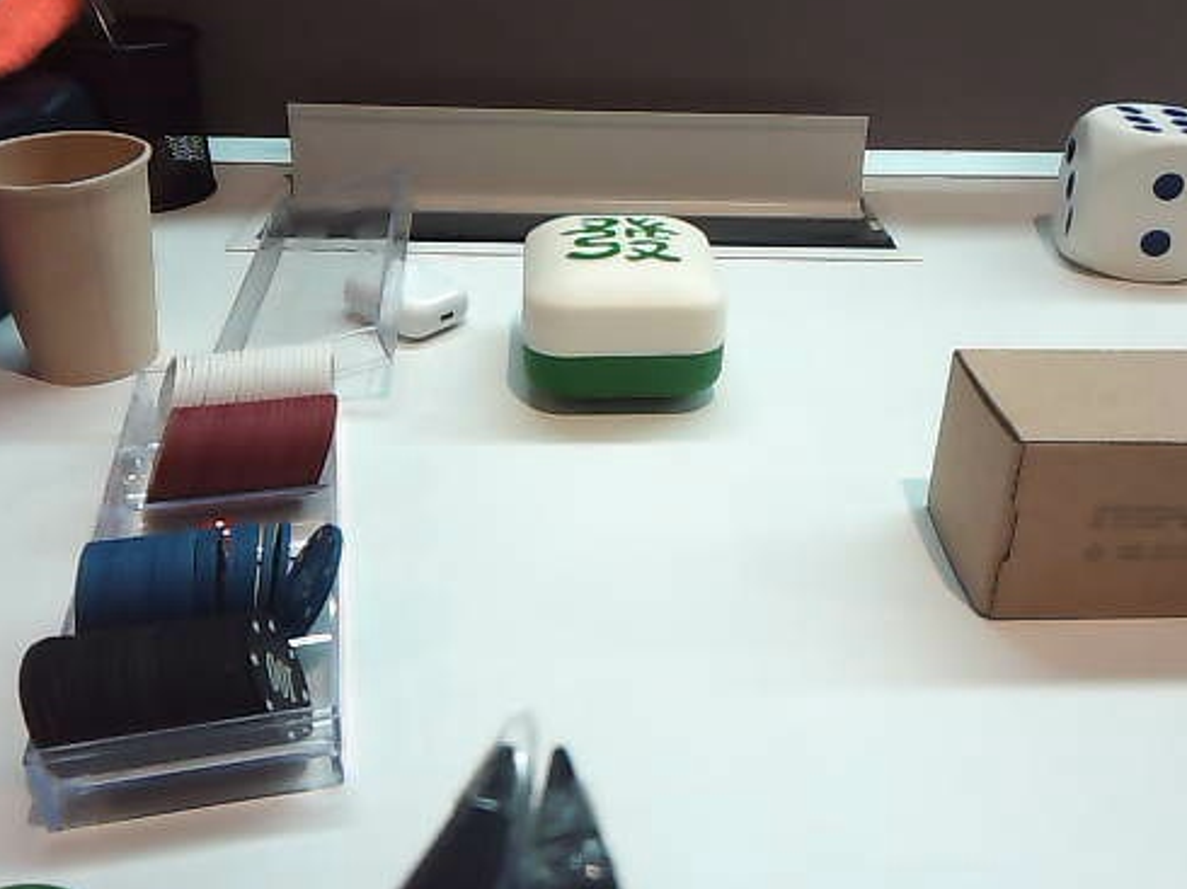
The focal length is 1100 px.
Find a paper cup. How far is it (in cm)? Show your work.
Pixel: (61, 253)
Opposite edges: (53, 134), (61, 383)
Size in the image = sqrt((61 - 53)^2 + (383 - 134)^2) = 249 px
Physical size ≈ 10.9 cm
Distance = focal length * physical size / size in the image = 1100 * 10.9 / 249 = 48.2 cm
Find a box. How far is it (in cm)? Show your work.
Pixel: (1159, 485)
Opposite edges: (1157, 352), (1157, 616)
Size in the image = 616 - 352 = 264 px
Physical size ≈ 8.9 cm
Distance = focal length * physical size / size in the image = 1100 * 8.9 / 264 = 37.1 cm
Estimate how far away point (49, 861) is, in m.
0.271
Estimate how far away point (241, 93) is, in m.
0.716
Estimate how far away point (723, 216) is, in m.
0.687
